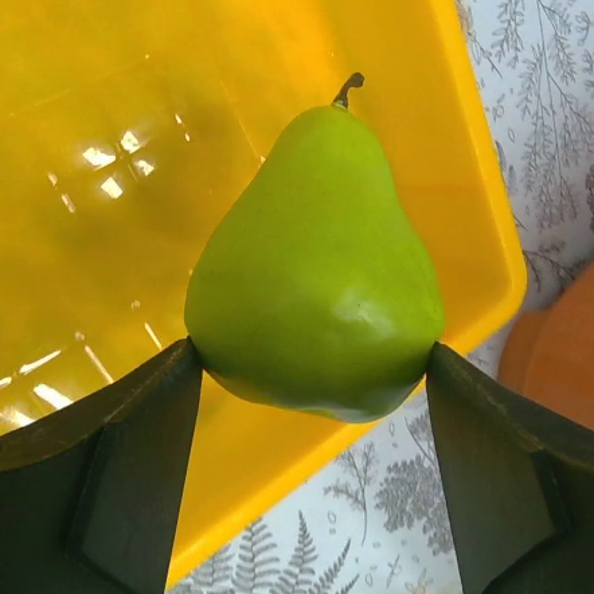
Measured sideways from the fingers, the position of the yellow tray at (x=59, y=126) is 9cm left.
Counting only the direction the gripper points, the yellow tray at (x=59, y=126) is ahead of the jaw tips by 9cm.
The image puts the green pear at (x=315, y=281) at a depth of 12cm.
